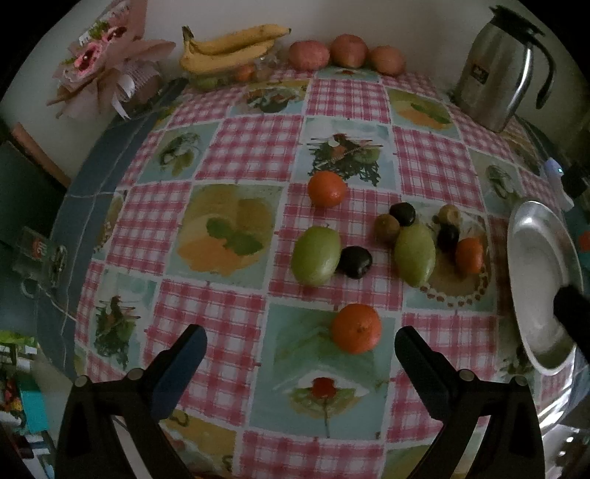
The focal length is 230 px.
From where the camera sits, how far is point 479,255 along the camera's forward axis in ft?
0.551

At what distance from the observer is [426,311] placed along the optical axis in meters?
0.187

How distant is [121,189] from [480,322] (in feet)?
1.717

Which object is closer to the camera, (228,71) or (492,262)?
(492,262)

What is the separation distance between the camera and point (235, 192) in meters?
0.245

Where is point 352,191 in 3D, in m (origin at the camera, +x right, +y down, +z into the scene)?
(0.058, -0.073, 0.233)

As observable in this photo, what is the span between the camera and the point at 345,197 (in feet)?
0.760

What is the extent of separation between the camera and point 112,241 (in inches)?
9.62

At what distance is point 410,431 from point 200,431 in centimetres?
20.0

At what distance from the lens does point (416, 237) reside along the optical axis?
0.175 metres

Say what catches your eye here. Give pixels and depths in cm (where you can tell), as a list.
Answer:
- green mango (316, 255): 17.9 cm
- dark plum (355, 262): 18.8 cm
- flower bouquet (103, 70)

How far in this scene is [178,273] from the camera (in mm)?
220

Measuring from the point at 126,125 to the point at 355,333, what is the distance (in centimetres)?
62.0

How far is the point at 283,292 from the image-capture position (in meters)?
0.206

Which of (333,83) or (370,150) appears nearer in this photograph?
(370,150)

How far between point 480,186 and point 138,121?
2.161 ft

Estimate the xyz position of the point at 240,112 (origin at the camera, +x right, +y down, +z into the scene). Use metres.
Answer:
(-0.092, -0.231, 0.294)

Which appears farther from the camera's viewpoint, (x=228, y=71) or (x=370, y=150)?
(x=228, y=71)
